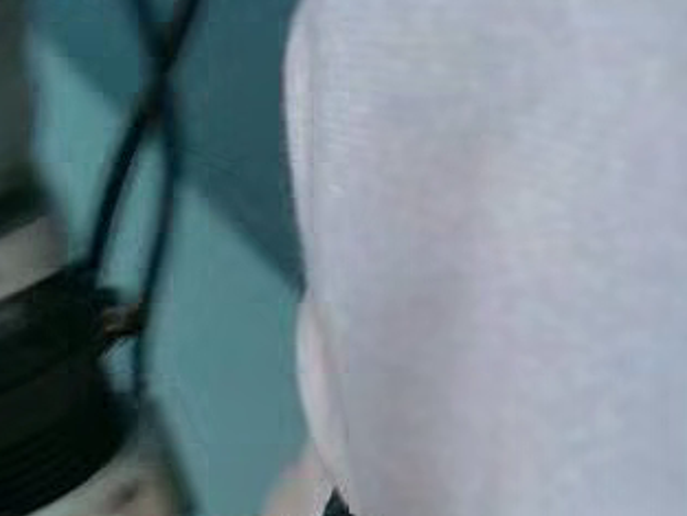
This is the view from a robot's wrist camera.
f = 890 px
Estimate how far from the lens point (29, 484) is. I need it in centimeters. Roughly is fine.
16 centimeters.
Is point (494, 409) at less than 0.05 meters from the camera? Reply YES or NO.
NO.
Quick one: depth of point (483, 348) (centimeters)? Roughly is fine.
6 centimeters.
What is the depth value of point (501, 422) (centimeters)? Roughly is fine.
6 centimeters.
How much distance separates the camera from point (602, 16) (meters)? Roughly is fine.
0.06 meters.
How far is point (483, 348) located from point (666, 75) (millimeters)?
22 millimeters.
